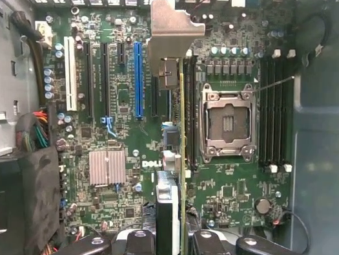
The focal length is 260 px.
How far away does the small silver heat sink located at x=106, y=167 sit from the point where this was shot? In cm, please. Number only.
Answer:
31.6
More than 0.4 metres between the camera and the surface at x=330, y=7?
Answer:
nope
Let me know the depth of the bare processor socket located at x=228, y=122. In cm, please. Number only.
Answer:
33.8
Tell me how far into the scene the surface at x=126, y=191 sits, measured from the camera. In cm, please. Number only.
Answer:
32.5
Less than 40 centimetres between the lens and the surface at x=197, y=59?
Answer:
yep
